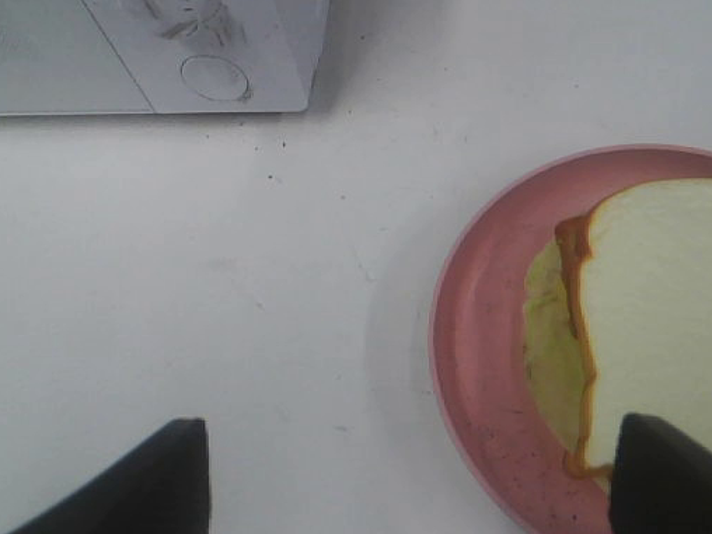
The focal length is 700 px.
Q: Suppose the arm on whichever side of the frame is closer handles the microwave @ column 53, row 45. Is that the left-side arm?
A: Yes.
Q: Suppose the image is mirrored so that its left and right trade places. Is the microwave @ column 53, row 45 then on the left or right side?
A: Right.
